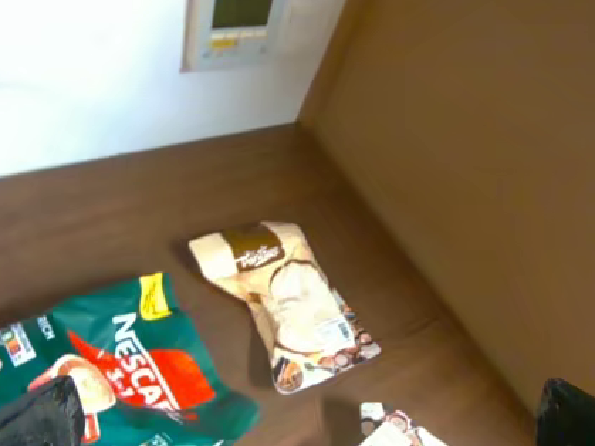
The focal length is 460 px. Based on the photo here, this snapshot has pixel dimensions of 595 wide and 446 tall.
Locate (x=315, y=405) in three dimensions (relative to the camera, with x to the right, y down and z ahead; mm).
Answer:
(21, 204, 511)

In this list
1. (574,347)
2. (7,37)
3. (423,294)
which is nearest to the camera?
(7,37)

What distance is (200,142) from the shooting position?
724 mm

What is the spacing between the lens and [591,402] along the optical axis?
0.078m

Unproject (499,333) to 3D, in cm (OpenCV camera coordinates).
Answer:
(26.6, 14.5, 59.6)

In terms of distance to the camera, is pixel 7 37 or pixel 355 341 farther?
pixel 355 341

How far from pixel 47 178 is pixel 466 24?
1.823ft

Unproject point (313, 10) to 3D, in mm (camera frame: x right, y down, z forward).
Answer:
(22, -293, 640)

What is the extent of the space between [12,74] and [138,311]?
287 mm

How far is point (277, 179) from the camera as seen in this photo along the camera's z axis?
71.9 centimetres

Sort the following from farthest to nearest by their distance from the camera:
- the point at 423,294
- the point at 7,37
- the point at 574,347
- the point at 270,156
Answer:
the point at 270,156 → the point at 423,294 → the point at 574,347 → the point at 7,37

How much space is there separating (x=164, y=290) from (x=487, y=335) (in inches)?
16.69

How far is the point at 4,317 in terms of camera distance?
1.578 feet

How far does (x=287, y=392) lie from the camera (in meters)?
0.487

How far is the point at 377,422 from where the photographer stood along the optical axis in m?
0.467

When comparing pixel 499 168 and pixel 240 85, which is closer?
pixel 499 168

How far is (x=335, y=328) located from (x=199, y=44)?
15.37 inches

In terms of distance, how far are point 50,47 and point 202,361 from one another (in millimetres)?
368

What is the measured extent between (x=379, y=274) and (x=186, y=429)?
0.351m

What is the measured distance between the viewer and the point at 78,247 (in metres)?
0.555

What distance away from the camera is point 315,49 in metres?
0.703

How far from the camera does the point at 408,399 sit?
0.545 m

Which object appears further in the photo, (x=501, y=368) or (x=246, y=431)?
(x=501, y=368)
